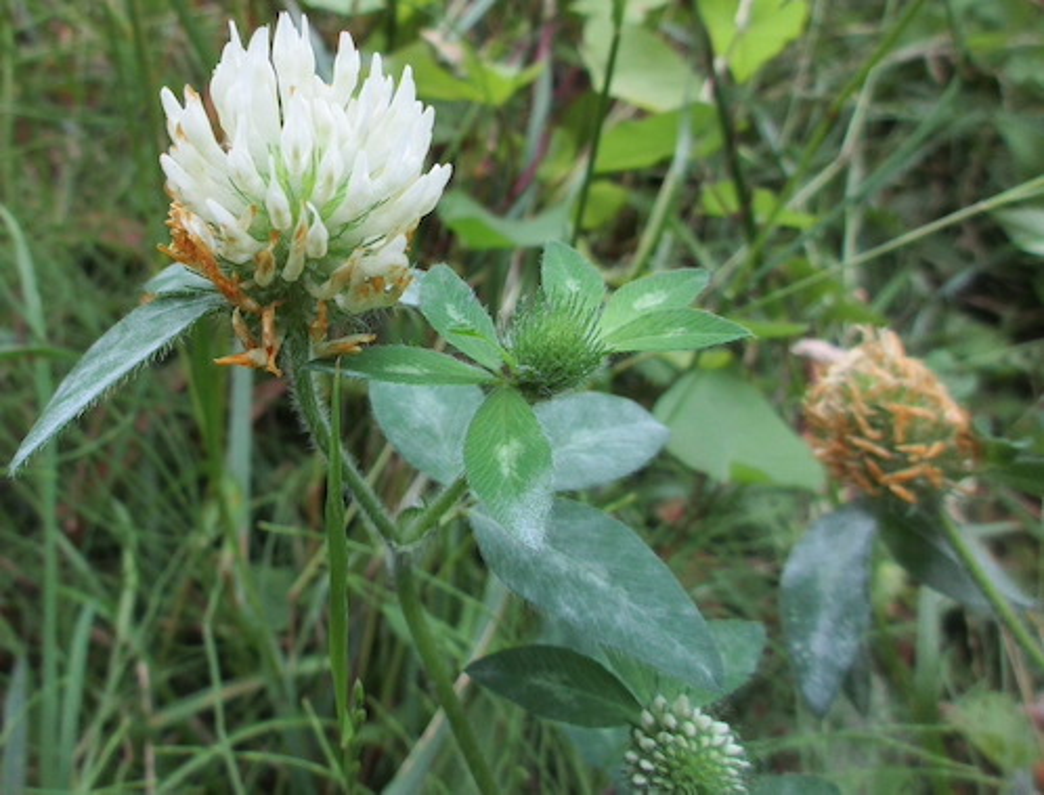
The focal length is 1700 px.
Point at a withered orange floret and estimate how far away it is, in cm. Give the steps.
Position in the image: (889, 422)
Edges: (829, 370), (954, 481)
Span in the image = √((954 - 829)² + (481 - 370)²) = 167 px
Real span ≈ 2.2 cm
Distance = focal length × real span / span in the image = 1700 × 2.2 / 167 = 22.4 cm
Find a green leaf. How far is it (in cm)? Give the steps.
Position in the image: (606, 590)
Edges: (476, 512), (722, 663)
Span in the image = √((722 - 476)² + (663 - 512)²) = 289 px
Real span ≈ 3.0 cm
Distance = focal length × real span / span in the image = 1700 × 3.0 / 289 = 17.6 cm
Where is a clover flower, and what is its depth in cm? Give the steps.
Position in the image: (298, 189)
Edges: (277, 370), (302, 17)
Span in the image = √((302 - 277)² + (370 - 17)²) = 354 px
Real span ≈ 3.5 cm
Distance = focal length × real span / span in the image = 1700 × 3.5 / 354 = 16.8 cm
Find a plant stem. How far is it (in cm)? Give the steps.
Position in the image: (325, 437)
Edges: (288, 338), (388, 542)
Span in the image = √((388 - 288)² + (542 - 338)²) = 227 px
Real span ≈ 2.4 cm
Distance = focal length × real span / span in the image = 1700 × 2.4 / 227 = 18.0 cm
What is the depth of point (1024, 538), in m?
0.296
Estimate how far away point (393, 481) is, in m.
0.279
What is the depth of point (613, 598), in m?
0.178
